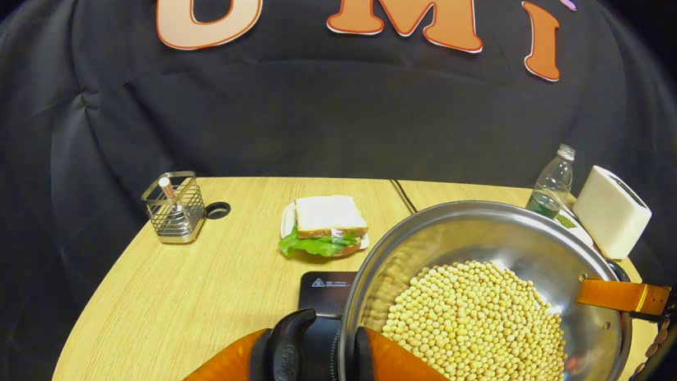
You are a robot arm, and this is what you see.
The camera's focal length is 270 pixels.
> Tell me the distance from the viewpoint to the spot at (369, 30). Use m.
0.453 m
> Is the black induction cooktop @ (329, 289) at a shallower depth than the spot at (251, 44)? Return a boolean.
True
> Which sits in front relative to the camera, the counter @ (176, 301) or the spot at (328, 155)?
The counter @ (176, 301)
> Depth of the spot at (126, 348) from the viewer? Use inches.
7.1 in
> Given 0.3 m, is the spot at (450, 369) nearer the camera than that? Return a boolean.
True
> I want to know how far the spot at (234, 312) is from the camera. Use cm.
27.0 cm
